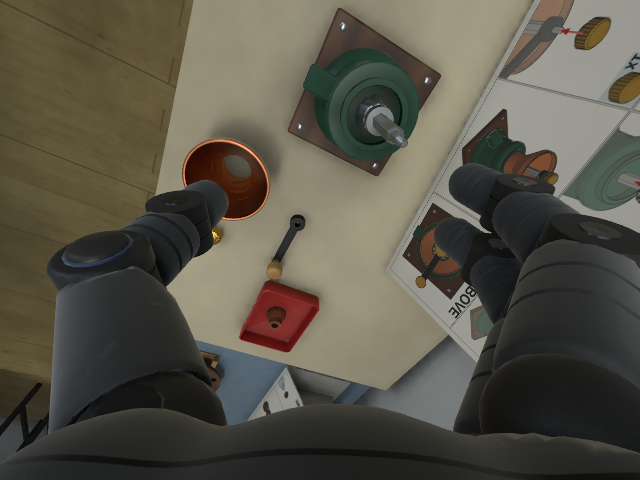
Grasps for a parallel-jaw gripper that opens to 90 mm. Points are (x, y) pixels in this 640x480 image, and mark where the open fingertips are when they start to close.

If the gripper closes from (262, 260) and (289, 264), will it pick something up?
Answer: Yes

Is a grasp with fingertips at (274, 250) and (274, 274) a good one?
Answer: Yes

